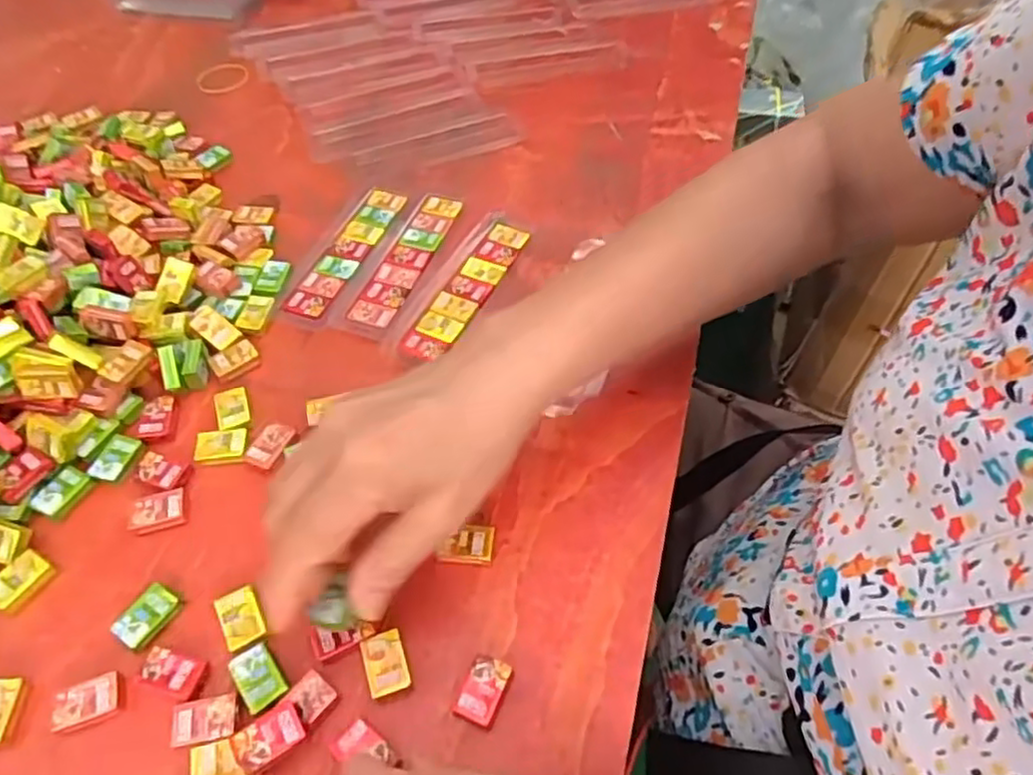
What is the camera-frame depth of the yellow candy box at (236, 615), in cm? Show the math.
Edge pixels: (231, 591), (250, 645)
Real size parallel to the image plane: about 2.5 cm
Apparent size = sqrt((250 - 231)^2 + (645 - 591)^2) = 57 px
Focal length: about 690 px
Distance = focal length * real size / apparent size = 690 * 2.5 / 57 = 30.3 cm
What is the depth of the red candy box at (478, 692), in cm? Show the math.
Edge pixels: (497, 659), (469, 722)
Real size parallel to the image plane: about 2.9 cm
Apparent size = sqrt((497 - 469)^2 + (722 - 659)^2) = 69 px
Distance = focal length * real size / apparent size = 690 * 2.9 / 69 = 29.0 cm
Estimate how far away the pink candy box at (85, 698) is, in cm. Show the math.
Edge pixels: (50, 716), (119, 690)
Real size parallel to the image plane: about 3.1 cm
Apparent size = sqrt((119 - 50)^2 + (716 - 690)^2) = 74 px
Distance = focal length * real size / apparent size = 690 * 3.1 / 74 = 28.9 cm
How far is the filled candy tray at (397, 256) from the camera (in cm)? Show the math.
Edge pixels: (449, 197), (357, 331)
Real size parallel to the image plane: about 10.3 cm
Apparent size = sqrt((449 - 357)^2 + (331 - 197)^2) = 163 px
Distance = focal length * real size / apparent size = 690 * 10.3 / 163 = 43.6 cm
